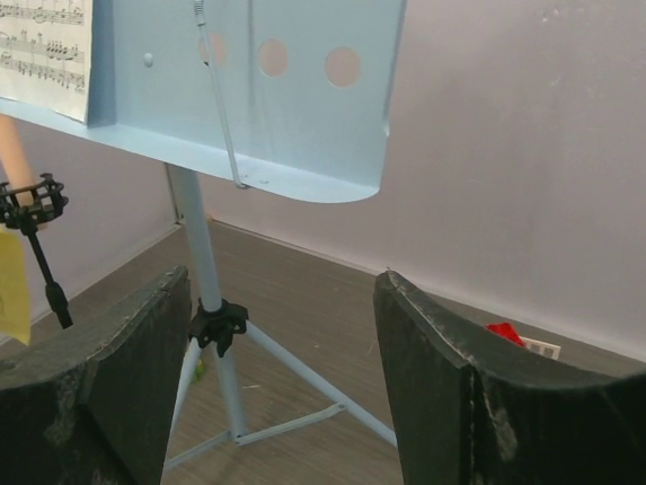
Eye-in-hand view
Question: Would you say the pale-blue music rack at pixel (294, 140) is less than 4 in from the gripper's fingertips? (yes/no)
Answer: no

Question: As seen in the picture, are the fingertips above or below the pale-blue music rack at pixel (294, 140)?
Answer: below

